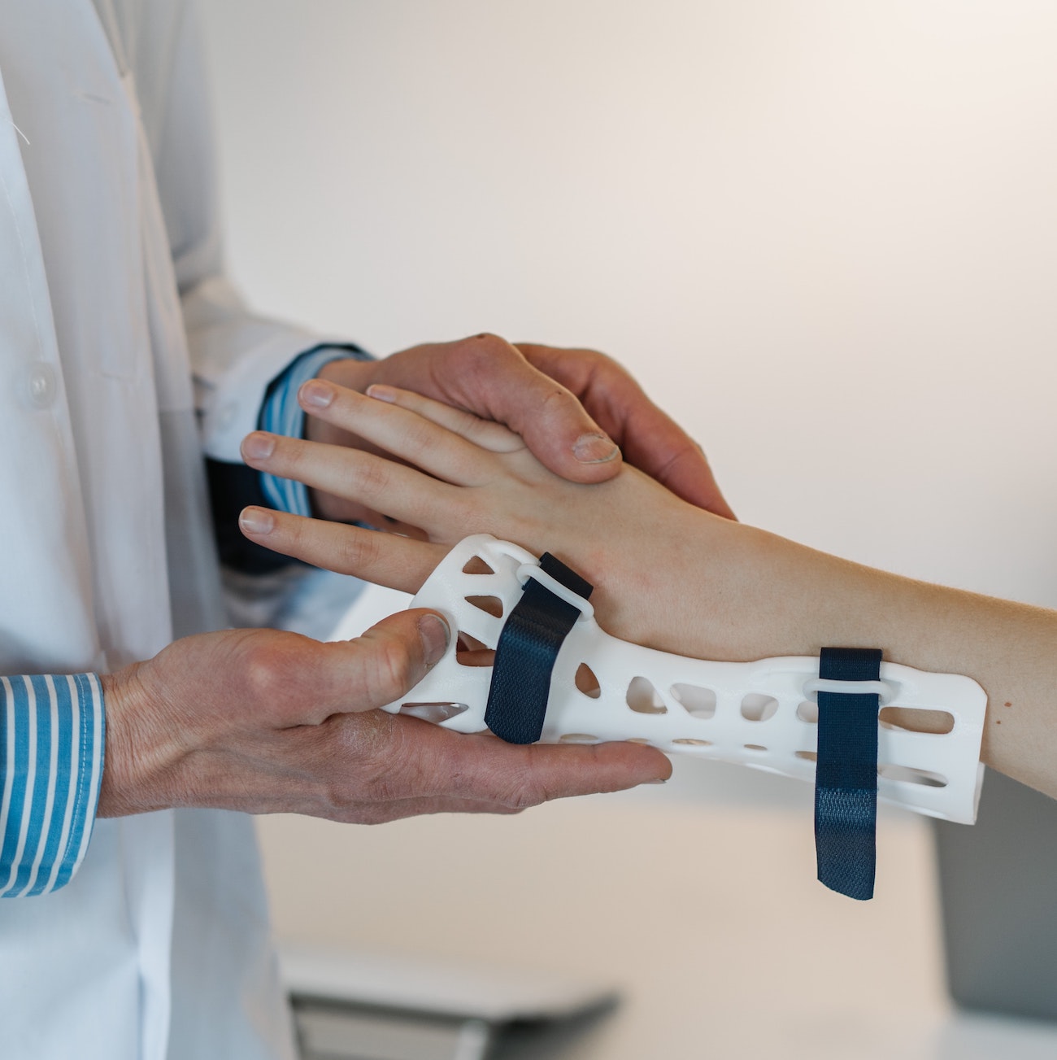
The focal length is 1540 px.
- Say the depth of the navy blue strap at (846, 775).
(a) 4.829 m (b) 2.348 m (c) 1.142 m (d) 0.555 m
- d
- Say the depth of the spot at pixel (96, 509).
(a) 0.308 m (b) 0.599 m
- b
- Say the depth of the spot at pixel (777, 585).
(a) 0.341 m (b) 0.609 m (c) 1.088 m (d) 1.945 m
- b
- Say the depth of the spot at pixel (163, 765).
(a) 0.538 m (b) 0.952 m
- a
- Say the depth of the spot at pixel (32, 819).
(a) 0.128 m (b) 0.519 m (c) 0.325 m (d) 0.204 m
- b
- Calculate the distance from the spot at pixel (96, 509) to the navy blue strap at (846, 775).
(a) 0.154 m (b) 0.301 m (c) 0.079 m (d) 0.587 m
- b
